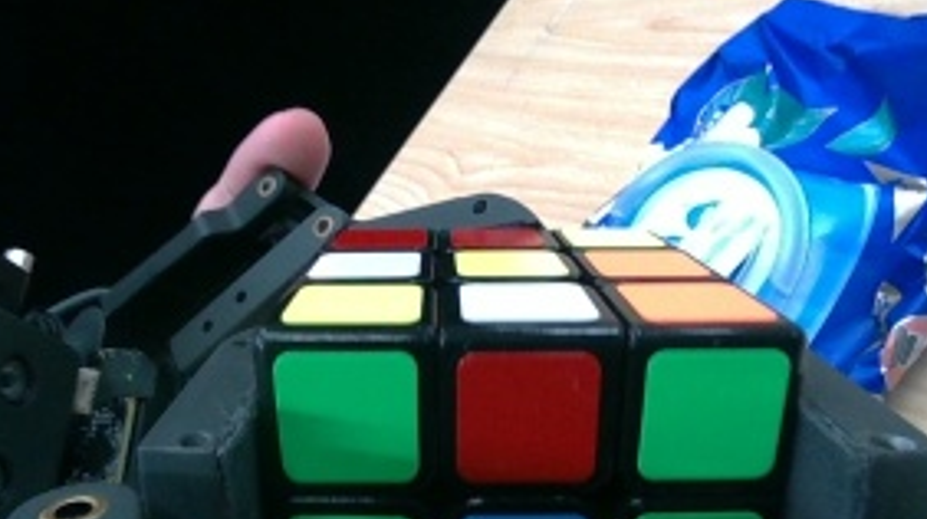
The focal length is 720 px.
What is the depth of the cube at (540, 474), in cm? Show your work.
Real size ~ 5.5 cm
Opposite edges: (267, 474), (784, 474)
Apparent size = 784 - 267 = 517 px
Distance = focal length * real size / apparent size = 720 * 5.5 / 517 = 7.7 cm
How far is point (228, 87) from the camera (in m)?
0.903
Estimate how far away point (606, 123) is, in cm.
35.2
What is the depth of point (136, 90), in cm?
86.4
